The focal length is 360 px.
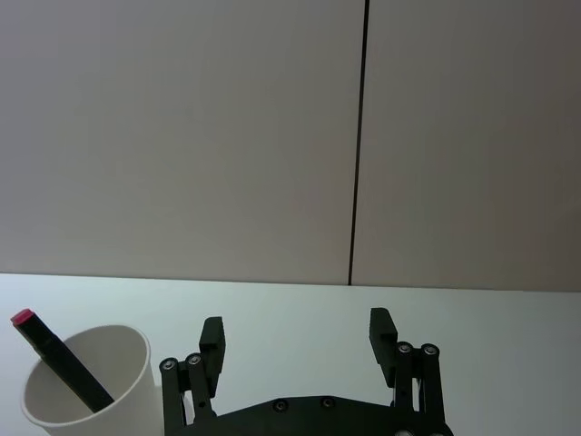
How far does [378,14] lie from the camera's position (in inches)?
15.57

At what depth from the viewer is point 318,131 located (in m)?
0.46

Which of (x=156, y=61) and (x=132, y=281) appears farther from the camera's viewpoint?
(x=132, y=281)

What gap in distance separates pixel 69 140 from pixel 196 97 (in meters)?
0.20

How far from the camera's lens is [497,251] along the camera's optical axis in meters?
0.52

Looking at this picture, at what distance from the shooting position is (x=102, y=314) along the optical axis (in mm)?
535

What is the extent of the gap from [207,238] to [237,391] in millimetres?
231

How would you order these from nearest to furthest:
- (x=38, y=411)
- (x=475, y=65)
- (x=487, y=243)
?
(x=38, y=411)
(x=475, y=65)
(x=487, y=243)

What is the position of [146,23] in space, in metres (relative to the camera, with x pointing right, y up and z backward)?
(-0.174, 0.232, -0.421)

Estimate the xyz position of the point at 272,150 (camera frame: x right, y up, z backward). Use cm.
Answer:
(-2.6, 9.1, -48.1)

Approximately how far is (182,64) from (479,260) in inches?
19.52

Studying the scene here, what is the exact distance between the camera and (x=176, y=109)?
0.47 metres

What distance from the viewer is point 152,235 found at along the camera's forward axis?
1.854ft

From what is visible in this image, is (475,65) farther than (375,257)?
No

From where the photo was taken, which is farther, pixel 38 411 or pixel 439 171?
pixel 439 171

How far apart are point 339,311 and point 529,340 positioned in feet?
0.84

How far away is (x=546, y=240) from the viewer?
0.51m

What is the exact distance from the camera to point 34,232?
584 millimetres

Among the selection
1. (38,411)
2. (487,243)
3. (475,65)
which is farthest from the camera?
(487,243)

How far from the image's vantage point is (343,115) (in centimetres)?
45.1

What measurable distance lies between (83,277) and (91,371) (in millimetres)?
336

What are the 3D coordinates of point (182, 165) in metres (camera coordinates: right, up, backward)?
(-0.156, 0.074, -0.504)

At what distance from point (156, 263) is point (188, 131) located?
0.784ft
